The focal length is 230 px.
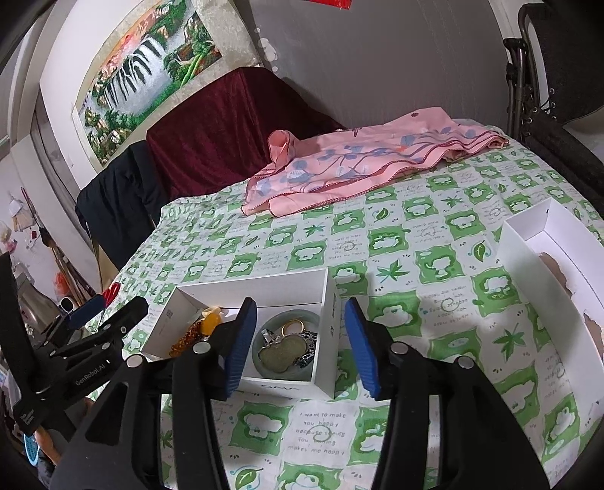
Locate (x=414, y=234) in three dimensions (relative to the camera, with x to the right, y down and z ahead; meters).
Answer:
(0.125, -0.014, 0.230)

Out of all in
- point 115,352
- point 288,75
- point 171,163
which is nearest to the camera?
point 115,352

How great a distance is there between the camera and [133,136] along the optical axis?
75.5 cm

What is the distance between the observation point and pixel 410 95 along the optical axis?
0.516 metres

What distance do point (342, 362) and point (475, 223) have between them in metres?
0.204

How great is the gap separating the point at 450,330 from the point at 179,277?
37.7 centimetres

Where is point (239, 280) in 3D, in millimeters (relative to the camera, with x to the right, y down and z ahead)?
(-57, 32, 212)

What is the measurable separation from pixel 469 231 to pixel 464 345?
130 mm

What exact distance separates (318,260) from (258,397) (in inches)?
6.22

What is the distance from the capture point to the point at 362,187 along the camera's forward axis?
33.3 centimetres

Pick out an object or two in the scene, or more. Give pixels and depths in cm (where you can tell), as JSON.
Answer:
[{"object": "pale green dish", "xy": [279, 371], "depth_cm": 16.8}, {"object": "white open box", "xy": [328, 320], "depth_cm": 15.9}, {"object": "gold ring", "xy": [293, 325]}]

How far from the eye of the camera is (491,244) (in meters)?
0.175

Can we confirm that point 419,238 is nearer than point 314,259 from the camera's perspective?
Yes

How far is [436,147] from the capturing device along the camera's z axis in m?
0.308

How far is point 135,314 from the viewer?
14.6 cm

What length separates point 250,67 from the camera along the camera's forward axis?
1.440 feet

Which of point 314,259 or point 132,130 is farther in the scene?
point 132,130

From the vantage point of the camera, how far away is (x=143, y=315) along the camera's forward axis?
6.15 inches
